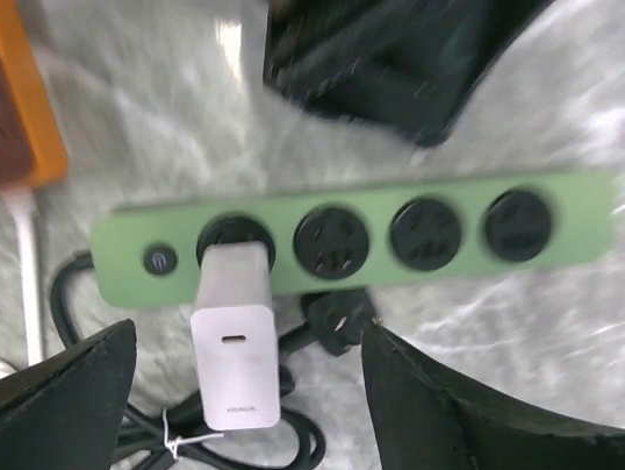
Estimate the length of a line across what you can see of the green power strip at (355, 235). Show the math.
Actual size ≈ 4.6 cm
Edge pixels: (351, 189), (360, 286)
Size in the image = sqrt((360 - 351)^2 + (286 - 189)^2) = 97 px
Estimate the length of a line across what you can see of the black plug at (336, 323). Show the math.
Actual size ≈ 4.1 cm
Edge pixels: (296, 328), (378, 318)
Size in the image = sqrt((378 - 296)^2 + (328 - 318)^2) = 83 px
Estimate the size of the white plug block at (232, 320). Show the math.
Actual size ≈ 7.7 cm
Edge pixels: (224, 244), (244, 428)
Size in the image = sqrt((244 - 224)^2 + (428 - 244)^2) = 185 px
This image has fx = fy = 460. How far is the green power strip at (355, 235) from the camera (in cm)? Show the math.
Depth = focal length * actual size / size in the image = 460 * 4.6 / 97 = 21.8 cm
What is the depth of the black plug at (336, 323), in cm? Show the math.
Depth = focal length * actual size / size in the image = 460 * 4.1 / 83 = 22.7 cm
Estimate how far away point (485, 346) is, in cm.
26.6
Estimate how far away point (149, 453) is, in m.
0.27
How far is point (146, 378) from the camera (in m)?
0.26
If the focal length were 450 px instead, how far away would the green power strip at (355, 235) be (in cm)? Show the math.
Depth = focal length * actual size / size in the image = 450 * 4.6 / 97 = 21.3 cm
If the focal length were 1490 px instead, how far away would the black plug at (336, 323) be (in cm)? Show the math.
Depth = focal length * actual size / size in the image = 1490 * 4.1 / 83 = 73.6 cm
